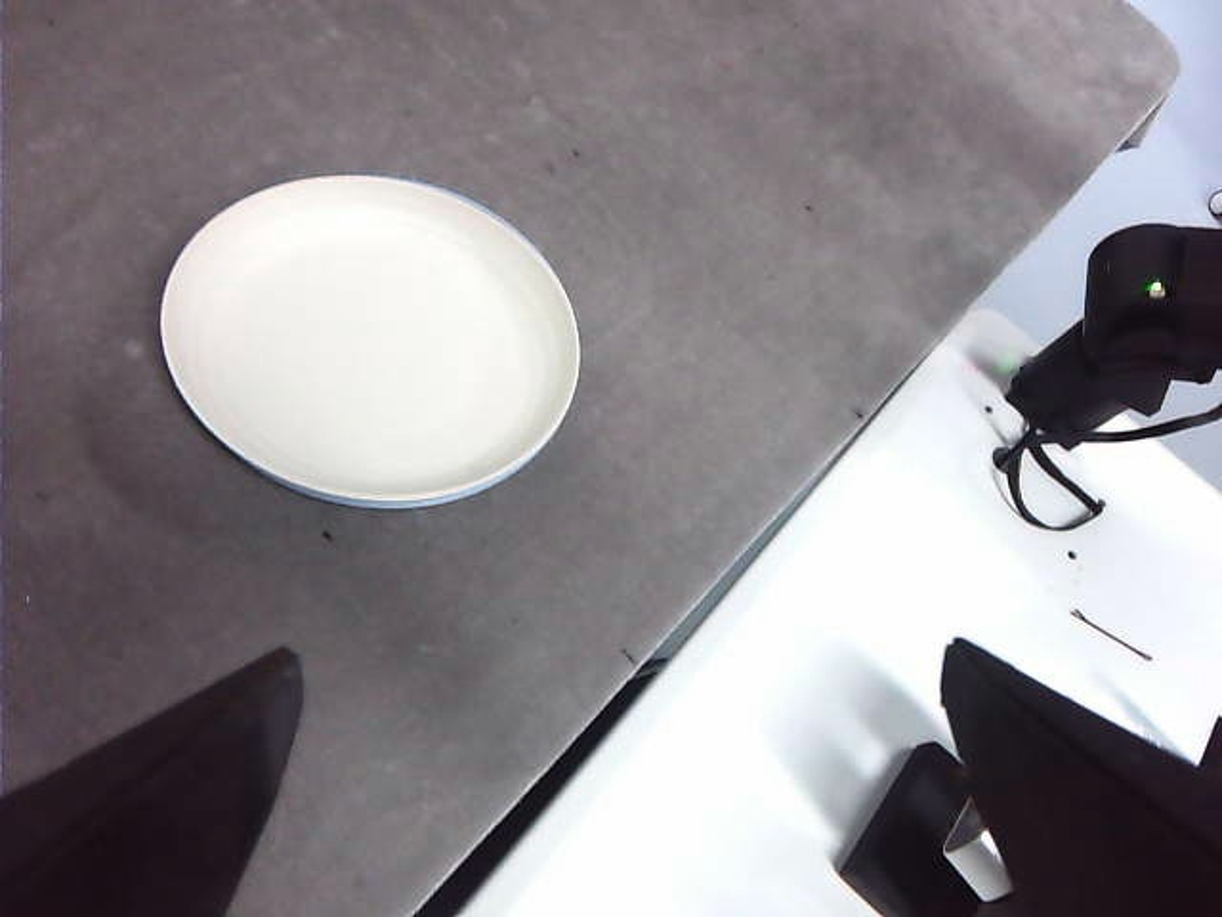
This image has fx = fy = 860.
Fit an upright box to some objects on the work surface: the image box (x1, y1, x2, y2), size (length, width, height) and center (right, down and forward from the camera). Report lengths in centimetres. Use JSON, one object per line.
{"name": "white plate", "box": [160, 176, 579, 508], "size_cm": [19.5, 19.2, 1.8], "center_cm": [-11.8, -6.6, 46.2]}

